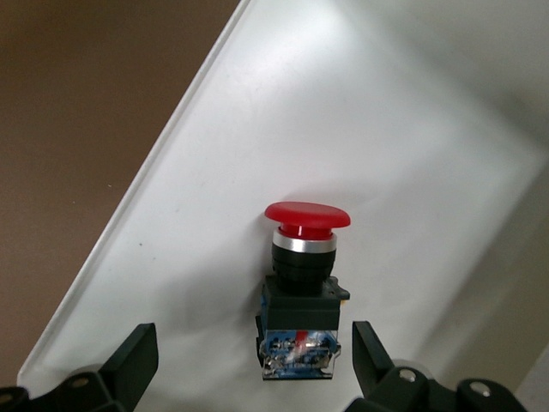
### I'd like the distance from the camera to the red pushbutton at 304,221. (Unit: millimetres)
~144 millimetres

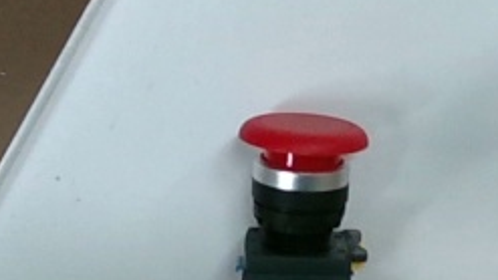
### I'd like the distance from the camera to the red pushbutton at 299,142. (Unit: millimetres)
~226 millimetres

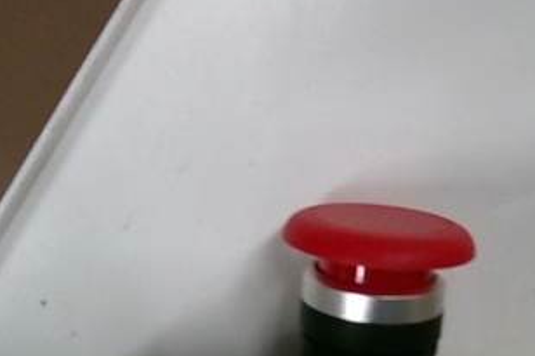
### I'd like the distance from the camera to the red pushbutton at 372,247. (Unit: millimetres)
~130 millimetres

